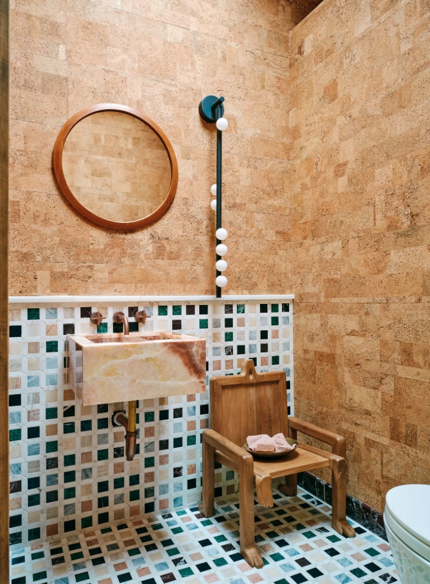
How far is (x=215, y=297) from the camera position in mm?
2098

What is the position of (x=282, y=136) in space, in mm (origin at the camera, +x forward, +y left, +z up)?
(2328, -377, 868)

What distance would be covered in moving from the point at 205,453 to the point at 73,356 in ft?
2.58

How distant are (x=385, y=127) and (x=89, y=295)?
1468 mm

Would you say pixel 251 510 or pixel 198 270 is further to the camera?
pixel 198 270

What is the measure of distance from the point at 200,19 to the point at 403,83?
1074mm

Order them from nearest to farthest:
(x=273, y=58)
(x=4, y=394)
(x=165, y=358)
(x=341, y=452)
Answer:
(x=4, y=394) → (x=165, y=358) → (x=341, y=452) → (x=273, y=58)

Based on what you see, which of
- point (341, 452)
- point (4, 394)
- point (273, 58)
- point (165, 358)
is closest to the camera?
point (4, 394)

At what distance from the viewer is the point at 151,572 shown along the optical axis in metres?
1.56

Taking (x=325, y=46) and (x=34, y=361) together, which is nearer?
(x=34, y=361)

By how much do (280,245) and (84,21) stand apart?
1409 mm

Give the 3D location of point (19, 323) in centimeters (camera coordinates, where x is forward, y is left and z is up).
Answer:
(172, 81, -13)

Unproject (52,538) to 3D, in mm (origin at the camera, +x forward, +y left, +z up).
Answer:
(1756, 688, -1040)

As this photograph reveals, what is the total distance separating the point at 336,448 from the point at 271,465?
0.31 m

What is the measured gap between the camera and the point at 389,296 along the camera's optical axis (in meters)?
1.74

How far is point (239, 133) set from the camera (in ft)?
7.24

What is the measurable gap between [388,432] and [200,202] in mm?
1360

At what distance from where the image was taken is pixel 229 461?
1767 mm

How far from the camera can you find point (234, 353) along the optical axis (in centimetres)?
218

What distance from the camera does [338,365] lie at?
2.01 meters

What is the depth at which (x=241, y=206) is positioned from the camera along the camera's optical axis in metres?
2.20

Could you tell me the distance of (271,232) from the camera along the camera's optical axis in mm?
2283

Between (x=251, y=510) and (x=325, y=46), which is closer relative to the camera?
(x=251, y=510)
